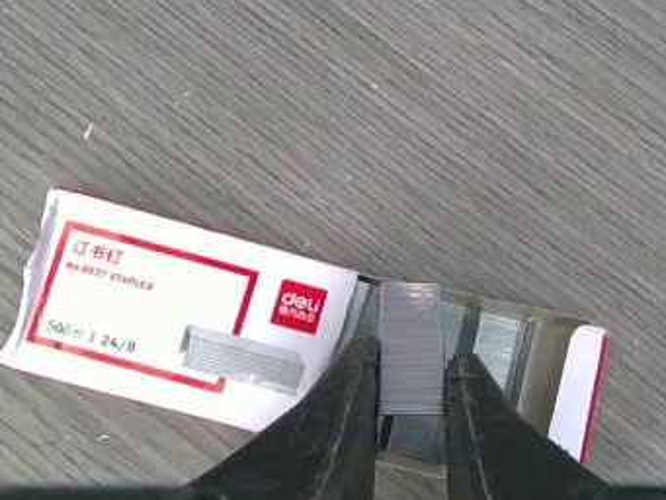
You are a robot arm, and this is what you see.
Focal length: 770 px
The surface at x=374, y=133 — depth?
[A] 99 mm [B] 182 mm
B
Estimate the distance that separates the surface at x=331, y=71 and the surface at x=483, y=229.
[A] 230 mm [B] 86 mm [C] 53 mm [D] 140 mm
C
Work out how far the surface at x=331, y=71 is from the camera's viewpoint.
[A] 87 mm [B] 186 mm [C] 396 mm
B
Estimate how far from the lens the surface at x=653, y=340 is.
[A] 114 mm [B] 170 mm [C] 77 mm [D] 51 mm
B
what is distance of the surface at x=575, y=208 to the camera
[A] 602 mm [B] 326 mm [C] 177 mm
C
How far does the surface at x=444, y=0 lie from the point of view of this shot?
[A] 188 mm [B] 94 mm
A
